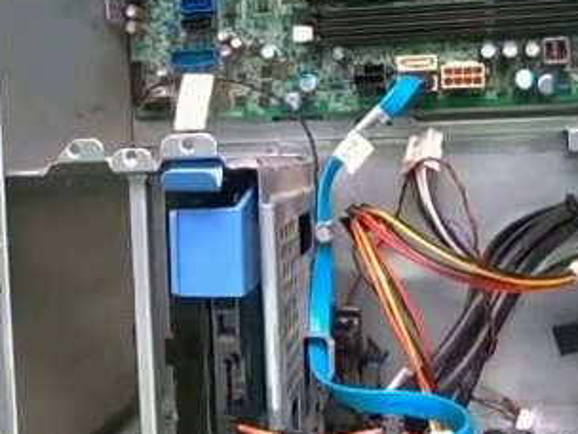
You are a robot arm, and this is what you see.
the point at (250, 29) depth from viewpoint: 0.352m.
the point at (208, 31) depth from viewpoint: 0.354m.
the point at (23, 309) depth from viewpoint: 0.273m.
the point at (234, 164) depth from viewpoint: 0.221m.
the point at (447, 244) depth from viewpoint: 0.325m.
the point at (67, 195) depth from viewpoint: 0.311m.
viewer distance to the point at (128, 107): 0.370m.
